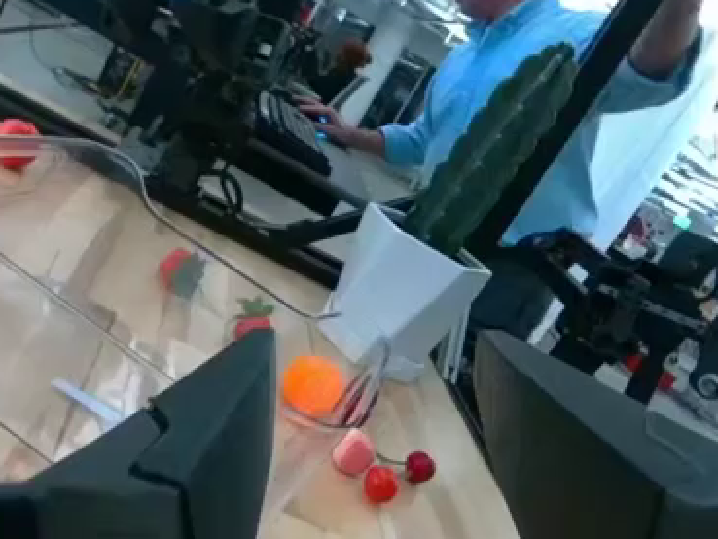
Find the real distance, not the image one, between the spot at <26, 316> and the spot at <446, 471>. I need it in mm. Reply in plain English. Just about 281 millimetres.
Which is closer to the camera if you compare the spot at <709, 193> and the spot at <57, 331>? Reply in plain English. Should be the spot at <57, 331>.
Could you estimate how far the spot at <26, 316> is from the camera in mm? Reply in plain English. 322 millimetres, roughly.
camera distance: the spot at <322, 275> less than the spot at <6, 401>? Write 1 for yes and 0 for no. 0
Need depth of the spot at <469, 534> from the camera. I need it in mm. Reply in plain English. Roughly 390 millimetres.
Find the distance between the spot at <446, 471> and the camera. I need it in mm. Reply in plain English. 432 millimetres, roughly.
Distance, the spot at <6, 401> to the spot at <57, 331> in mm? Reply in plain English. The distance is about 59 millimetres.
